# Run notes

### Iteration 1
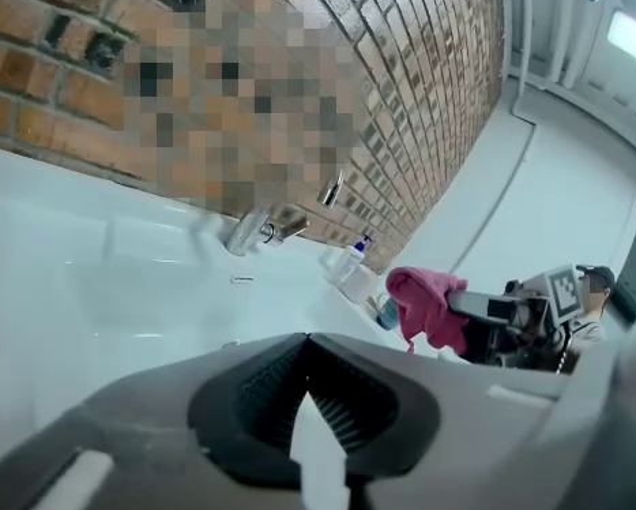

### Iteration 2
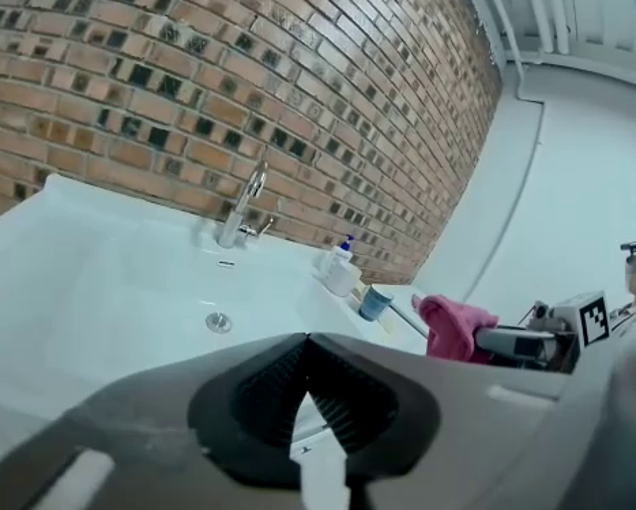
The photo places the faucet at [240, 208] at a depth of 496 mm.
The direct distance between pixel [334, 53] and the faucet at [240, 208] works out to 531 mm.
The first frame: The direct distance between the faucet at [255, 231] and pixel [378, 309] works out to 448 mm.
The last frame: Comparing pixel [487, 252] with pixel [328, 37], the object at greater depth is pixel [487, 252].
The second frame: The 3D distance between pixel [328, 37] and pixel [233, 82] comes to 316 mm.
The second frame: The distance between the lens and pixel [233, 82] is 371 mm.
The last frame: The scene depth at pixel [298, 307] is 601 mm.
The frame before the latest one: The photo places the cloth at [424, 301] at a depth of 238 mm.
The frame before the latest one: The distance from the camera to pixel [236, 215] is 414 mm.
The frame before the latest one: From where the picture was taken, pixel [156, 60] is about 147 mm away.
